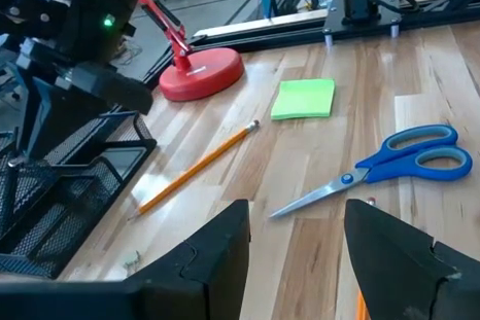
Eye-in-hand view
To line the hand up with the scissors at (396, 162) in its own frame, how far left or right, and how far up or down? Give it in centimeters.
The alignment correction needed for the scissors at (396, 162) in the gripper frame is 10.2 centimeters to the right and 5.2 centimeters down.
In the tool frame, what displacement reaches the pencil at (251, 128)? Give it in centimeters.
In the gripper's own frame, the offset from the fingertips to the pencil at (251, 128) is 3.8 centimeters to the left, 5.3 centimeters down and 31.5 centimeters forward.
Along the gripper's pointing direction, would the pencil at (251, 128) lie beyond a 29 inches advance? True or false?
false
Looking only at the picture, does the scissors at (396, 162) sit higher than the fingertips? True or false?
True.
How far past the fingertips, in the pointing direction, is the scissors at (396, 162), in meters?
The approach depth from the fingertips to the scissors at (396, 162) is about 0.189 meters.
